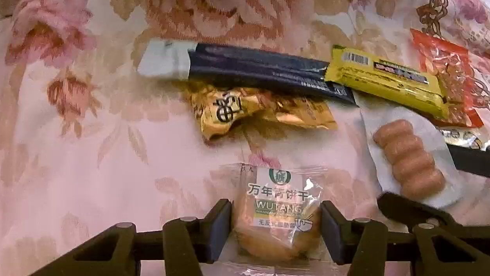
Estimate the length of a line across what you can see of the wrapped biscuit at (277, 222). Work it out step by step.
Real span ≈ 4.6 cm
Opposite edges: (275, 259), (280, 169)
Span in pixels = sqrt((280 - 275)^2 + (259 - 169)^2) = 90 px
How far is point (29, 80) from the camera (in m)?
0.17
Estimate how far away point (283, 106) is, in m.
0.21
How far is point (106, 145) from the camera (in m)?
0.17
